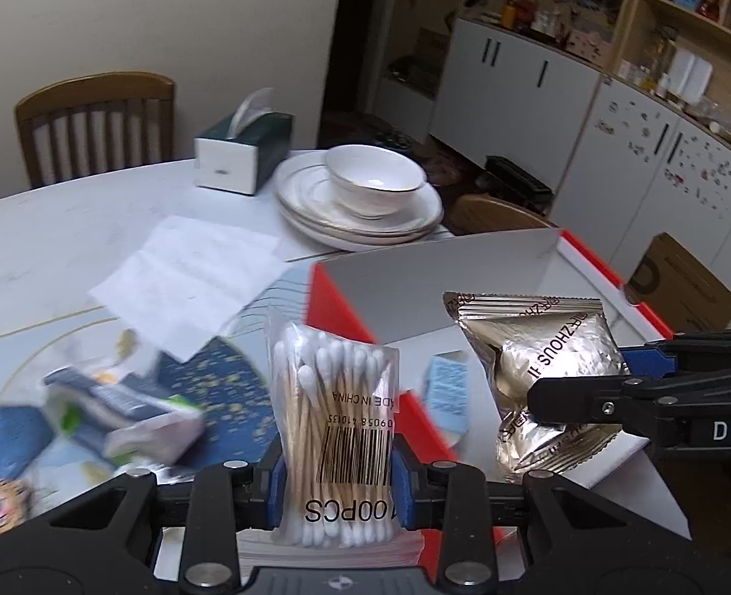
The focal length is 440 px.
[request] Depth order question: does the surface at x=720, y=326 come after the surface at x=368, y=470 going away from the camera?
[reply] yes
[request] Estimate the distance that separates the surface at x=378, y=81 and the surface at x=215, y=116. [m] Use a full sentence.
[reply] Measured in 3D, the distance from the surface at x=378, y=81 to the surface at x=215, y=116 is 2.11m.
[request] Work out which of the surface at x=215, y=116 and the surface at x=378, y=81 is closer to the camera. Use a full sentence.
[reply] Of the surface at x=215, y=116 and the surface at x=378, y=81, the shallower in depth is the surface at x=215, y=116.
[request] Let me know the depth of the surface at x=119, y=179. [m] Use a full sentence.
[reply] The distance from the camera to the surface at x=119, y=179 comes out to 0.55m.
